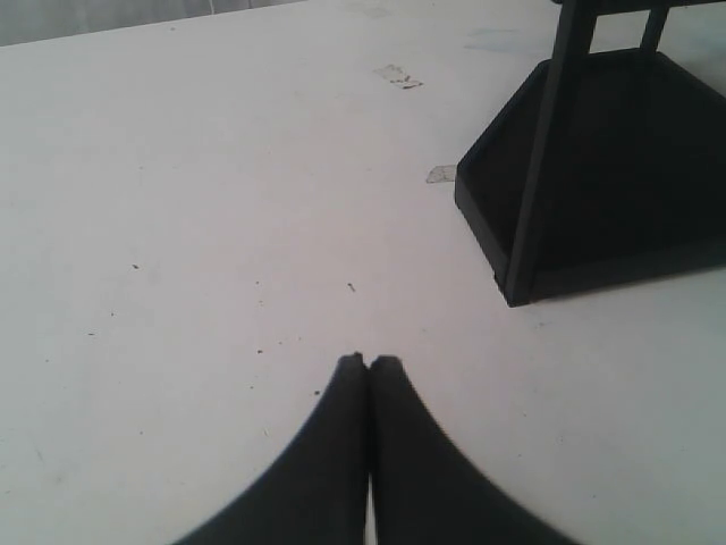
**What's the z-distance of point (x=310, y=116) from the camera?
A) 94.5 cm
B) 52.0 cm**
B)

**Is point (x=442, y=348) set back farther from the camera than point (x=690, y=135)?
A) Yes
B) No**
B)

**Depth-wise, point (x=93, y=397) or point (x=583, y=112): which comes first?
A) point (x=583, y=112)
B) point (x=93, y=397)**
B)

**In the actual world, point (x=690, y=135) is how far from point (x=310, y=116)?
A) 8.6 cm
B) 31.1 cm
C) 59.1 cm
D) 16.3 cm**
B)

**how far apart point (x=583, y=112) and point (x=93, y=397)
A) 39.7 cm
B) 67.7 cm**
A)

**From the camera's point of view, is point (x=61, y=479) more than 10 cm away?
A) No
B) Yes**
B)

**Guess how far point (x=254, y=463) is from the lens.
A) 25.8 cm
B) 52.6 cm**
A)

